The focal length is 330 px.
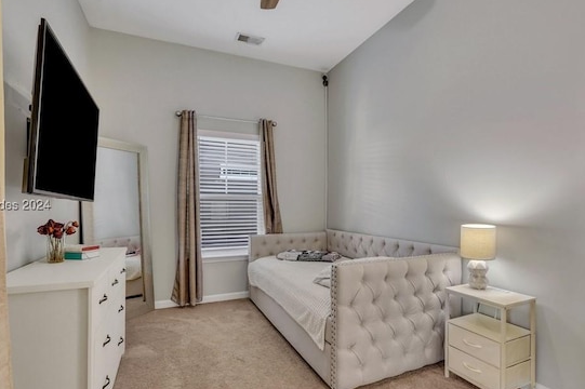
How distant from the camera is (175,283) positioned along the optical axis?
155 inches

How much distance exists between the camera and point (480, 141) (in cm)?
241

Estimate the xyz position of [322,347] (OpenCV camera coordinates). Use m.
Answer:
(0.20, 1.01, 2.12)

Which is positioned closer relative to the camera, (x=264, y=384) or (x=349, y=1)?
(x=264, y=384)

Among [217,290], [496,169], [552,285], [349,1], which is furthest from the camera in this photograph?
[217,290]

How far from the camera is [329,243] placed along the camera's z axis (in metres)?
4.42

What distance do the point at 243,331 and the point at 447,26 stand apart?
327 cm

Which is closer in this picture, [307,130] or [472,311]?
[472,311]

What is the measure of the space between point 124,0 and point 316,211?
3.15 metres

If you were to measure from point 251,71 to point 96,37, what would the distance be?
5.60 feet

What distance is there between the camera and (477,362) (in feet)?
6.42

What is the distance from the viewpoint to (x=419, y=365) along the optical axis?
2.24 m

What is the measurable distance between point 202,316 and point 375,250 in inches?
78.7

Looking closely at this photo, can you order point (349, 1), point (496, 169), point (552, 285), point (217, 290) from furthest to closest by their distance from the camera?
point (217, 290), point (349, 1), point (496, 169), point (552, 285)

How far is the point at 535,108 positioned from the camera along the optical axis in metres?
2.04

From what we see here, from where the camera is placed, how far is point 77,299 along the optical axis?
1486 mm

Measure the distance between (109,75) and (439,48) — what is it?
3.42m

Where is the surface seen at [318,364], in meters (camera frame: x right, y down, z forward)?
(0.18, 1.17, 2.21)

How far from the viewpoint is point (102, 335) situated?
5.65ft

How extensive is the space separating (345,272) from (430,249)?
1.10 metres

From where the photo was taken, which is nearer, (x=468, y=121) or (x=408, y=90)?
(x=468, y=121)

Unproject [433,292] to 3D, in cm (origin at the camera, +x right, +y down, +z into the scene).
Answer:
(103, 72, 233)

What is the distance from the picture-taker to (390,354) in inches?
83.2
